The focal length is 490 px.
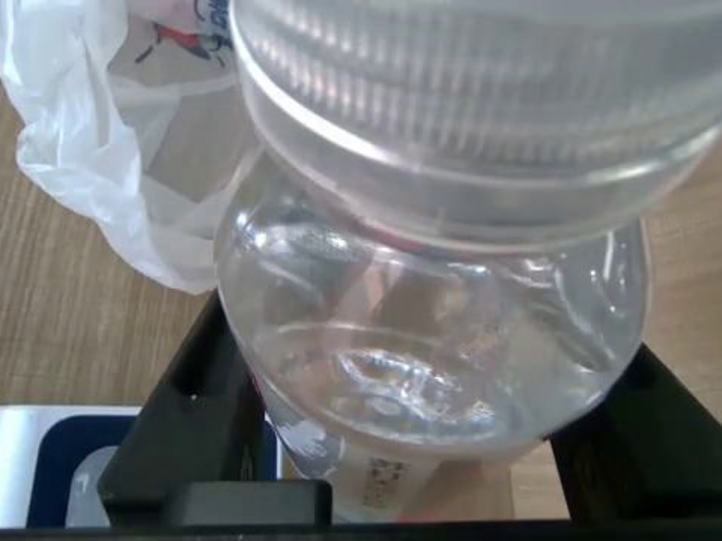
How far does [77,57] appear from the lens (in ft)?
0.600

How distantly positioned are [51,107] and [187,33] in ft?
0.567

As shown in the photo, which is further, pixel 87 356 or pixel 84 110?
pixel 87 356

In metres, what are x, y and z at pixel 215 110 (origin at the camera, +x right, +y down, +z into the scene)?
(-0.099, -0.110, 0.334)

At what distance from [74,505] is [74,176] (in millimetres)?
128

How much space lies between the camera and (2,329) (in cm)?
22.9

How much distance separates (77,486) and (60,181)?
119 mm

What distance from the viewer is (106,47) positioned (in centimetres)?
18.8

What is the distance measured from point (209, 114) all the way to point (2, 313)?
0.174 m

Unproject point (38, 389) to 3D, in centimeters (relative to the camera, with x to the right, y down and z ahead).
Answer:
(-15.6, 5.8, 23.2)

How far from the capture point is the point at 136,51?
0.297 m

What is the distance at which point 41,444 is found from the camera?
183 millimetres

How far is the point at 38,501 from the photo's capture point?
0.178 meters

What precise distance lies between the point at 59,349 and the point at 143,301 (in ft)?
0.163

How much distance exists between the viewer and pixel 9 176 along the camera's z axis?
0.806 ft

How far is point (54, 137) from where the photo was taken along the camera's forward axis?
18.1cm

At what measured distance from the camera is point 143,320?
0.275 meters

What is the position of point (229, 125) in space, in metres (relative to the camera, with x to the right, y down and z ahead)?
(-0.091, -0.100, 0.337)

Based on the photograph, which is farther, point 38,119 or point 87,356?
point 87,356

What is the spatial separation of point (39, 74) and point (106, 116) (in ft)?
0.087
